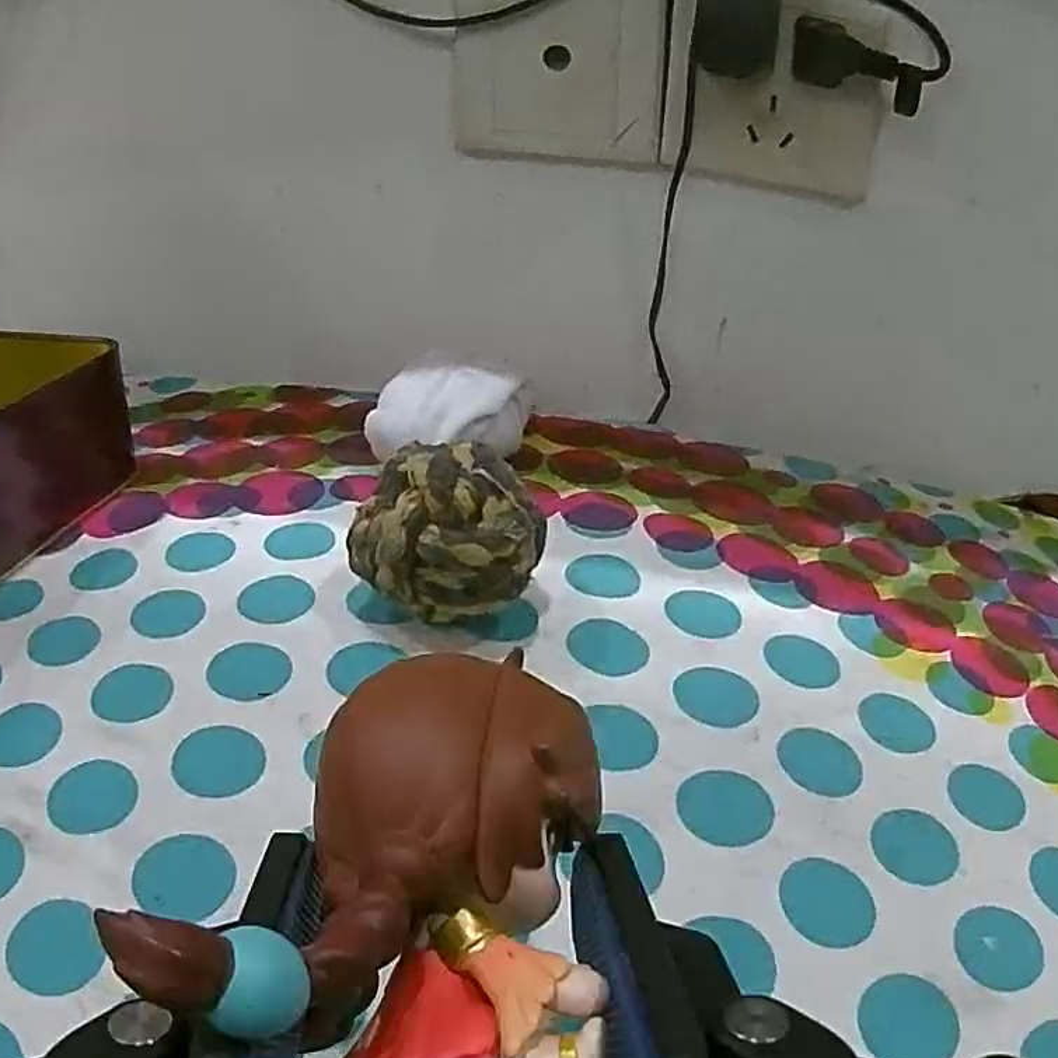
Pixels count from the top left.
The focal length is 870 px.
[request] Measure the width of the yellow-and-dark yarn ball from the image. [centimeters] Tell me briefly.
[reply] The yellow-and-dark yarn ball is approximately 4.9 cm in width.
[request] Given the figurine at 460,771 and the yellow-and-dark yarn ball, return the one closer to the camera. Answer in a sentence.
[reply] Between the figurine at 460,771 and the yellow-and-dark yarn ball, the one more in the foreground is the figurine.
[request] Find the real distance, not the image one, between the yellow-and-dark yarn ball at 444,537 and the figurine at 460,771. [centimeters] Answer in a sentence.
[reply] The distance of the yellow-and-dark yarn ball at 444,537 from the figurine at 460,771 is about 12.5 cm.
